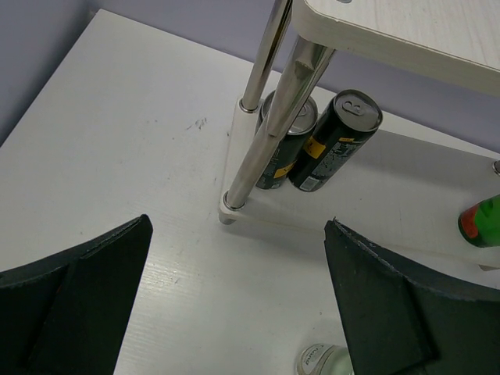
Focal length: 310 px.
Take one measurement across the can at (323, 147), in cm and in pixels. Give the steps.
Actual span ≈ 14.4 cm
Opposite edges: (292, 182), (370, 98)
Span in the image = √((370 − 292)² + (182 − 98)²) = 115 px
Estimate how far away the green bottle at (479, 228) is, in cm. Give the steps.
Actual span ≈ 6.4 cm
Opposite edges: (479, 203), (479, 246)
Span in the image = 246 − 203 = 43 px
Distance = focal length × actual span ÷ span in the image = 310 × 6.4 ÷ 43 = 46.1 cm
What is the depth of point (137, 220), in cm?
13.8
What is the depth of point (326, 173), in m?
0.378
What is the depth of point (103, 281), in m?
0.103
